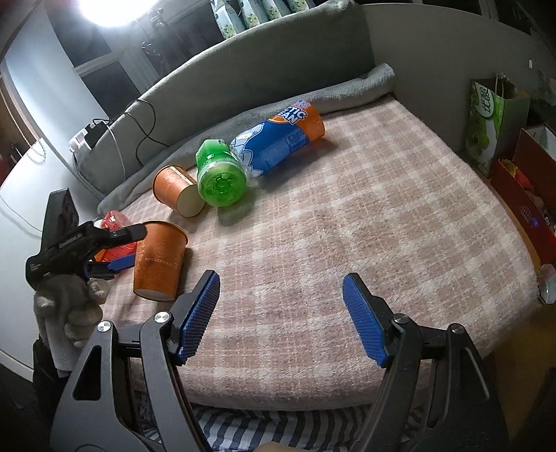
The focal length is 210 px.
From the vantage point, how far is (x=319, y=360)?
0.437ft

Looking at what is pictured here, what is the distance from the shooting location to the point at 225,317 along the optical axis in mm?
187

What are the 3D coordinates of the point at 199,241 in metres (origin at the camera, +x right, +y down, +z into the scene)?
(-0.106, 0.029, 0.270)

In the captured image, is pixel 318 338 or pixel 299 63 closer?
pixel 318 338

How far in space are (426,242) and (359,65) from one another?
13.73 inches

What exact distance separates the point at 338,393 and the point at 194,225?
27.4 cm

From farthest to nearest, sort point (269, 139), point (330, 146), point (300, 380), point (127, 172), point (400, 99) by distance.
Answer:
1. point (127, 172)
2. point (400, 99)
3. point (330, 146)
4. point (269, 139)
5. point (300, 380)

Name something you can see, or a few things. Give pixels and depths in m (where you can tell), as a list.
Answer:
- grey headboard (264, 59): 0.304 m
- green paper bag (487, 122)

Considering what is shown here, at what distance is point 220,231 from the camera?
0.26 meters

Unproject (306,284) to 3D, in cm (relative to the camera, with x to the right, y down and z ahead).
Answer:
(2.3, 5.5, 17.7)

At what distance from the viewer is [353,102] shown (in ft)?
0.99

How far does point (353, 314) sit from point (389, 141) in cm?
23.1

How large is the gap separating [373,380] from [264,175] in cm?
27.0

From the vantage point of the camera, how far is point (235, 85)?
0.34 m

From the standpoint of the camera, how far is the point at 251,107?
1.243ft

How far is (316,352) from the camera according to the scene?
5.46 inches

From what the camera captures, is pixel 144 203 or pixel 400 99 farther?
pixel 144 203

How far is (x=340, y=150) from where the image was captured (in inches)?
10.52
